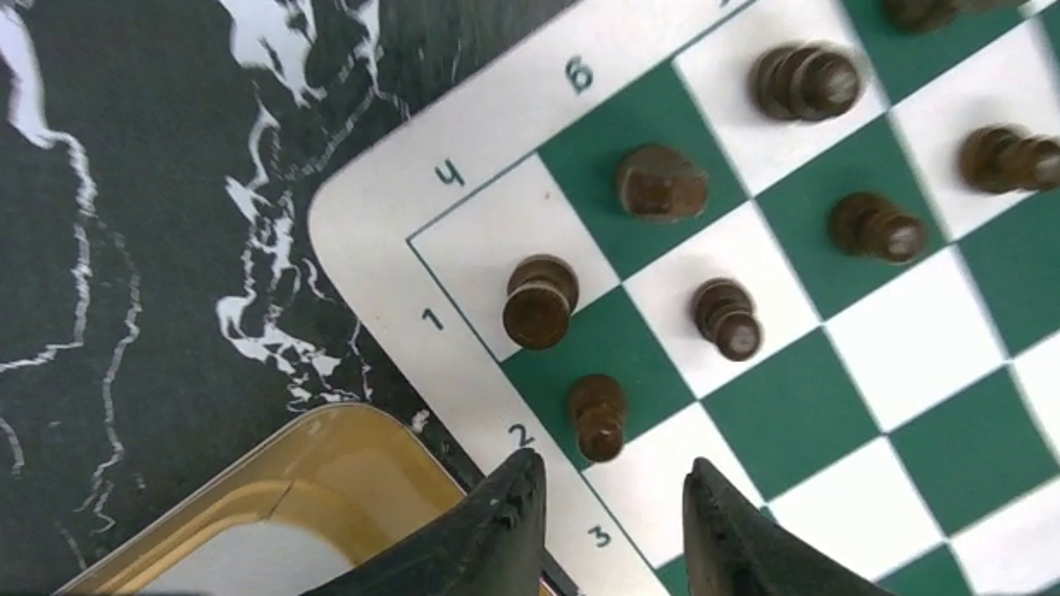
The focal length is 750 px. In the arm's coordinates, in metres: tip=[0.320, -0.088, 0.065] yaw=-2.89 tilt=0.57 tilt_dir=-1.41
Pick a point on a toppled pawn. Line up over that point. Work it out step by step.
Toppled pawn: pixel (597, 397)
Where the gripper would land: (606, 429)
Error right in the image ≈ -0.002 m
Error up in the image ≈ 0.004 m
Image right, in the arm's axes = (cos(yaw), sin(yaw)) = (cos(-2.89), sin(-2.89)) = (-0.969, -0.249)
Image up, in the arm's axes = (-sin(yaw), cos(yaw)) = (0.249, -0.969)
Move = error right × image right + error up × image up = -0.002 × (-0.969, -0.249) + 0.004 × (0.249, -0.969) = (0.003, -0.003) m
Goal = tip + move = (0.320, -0.088) + (0.003, -0.003) = (0.323, -0.091) m
Distance to move = √(0.003² + (-0.003)²) = 0.004 m
Already lined up (within 0.02 m)? 0.004 < 0.02, so yes
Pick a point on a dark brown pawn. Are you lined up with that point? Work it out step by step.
Dark brown pawn: pixel (724, 319)
Where the gripper would land: (606, 429)
Error right in the image ≈ 0.025 m
Error up in the image ≈ 0.027 m
Image right, in the arm's axes = (cos(yaw), sin(yaw)) = (cos(-2.89), sin(-2.89)) = (-0.969, -0.249)
Image up, in the arm's axes = (-sin(yaw), cos(yaw)) = (0.249, -0.969)
Move = error right × image right + error up × image up = 0.025 × (-0.969, -0.249) + 0.027 × (0.249, -0.969) = (-0.018, -0.032) m
Goal = tip + move = (0.320, -0.088) + (-0.018, -0.032) = (0.302, -0.120) m
Distance to move = √((-0.018)² + (-0.032)²) = 0.037 m
Lined up (within 0.02 m)? 0.037 ≥ 0.02, so no
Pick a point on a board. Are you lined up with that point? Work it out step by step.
Board: pixel (1045, 414)
Where the gripper would land: (606, 429)
Error right in the image ≈ 0.118 m
Error up in the image ≈ -0.006 m, after correcting for the viewing angle (in raw pixels, the point is above the landing spot)
Image right, in the arm's axes = (cos(yaw), sin(yaw)) = (cos(-2.89), sin(-2.89)) = (-0.969, -0.249)
Image up, in the arm's axes = (-sin(yaw), cos(yaw)) = (0.249, -0.969)
Move = error right × image right + error up × image up = 0.118 × (-0.969, -0.249) + (-0.006) × (0.249, -0.969) = (-0.116, -0.024) m
Goal = tip + move = (0.320, -0.088) + (-0.116, -0.024) = (0.204, -0.112) m
Distance to move = √((-0.116)² + (-0.024)²) = 0.118 m
Lined up (within 0.02 m)? 0.118 ≥ 0.02, so no
